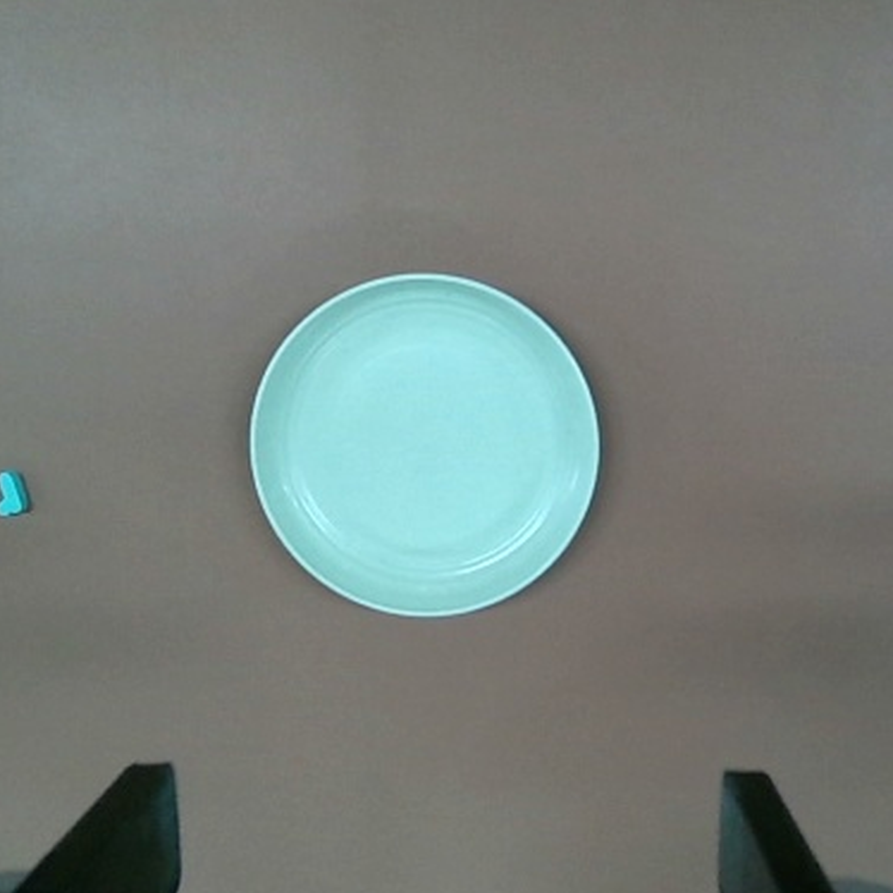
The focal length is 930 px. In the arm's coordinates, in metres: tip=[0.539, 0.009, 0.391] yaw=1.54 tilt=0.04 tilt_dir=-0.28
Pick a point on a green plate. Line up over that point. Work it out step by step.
Green plate: at (426, 421)
Where the gripper would land: (501, 454)
Gap right in the image ≈ -0.044 m
Gap up in the image ≈ 0.021 m
Image right, in the arm's axes = (cos(yaw), sin(yaw)) = (cos(1.54), sin(1.54)) = (0.031, 1.000)
Image up, in the arm's axes = (-sin(yaw), cos(yaw)) = (-1.000, 0.031)
Move = gap right × image right + gap up × image up = -0.044 × (0.031, 1.000) + 0.021 × (-1.000, 0.031) = (-0.022, -0.043) m
Goal = tip + move = (0.539, 0.009) + (-0.022, -0.043) = (0.517, -0.034) m
Length of the move = √((-0.022)² + (-0.043)²) = 0.048 m
Lined up before the move (within 0.02 m)? 0.048 ≥ 0.02, so no
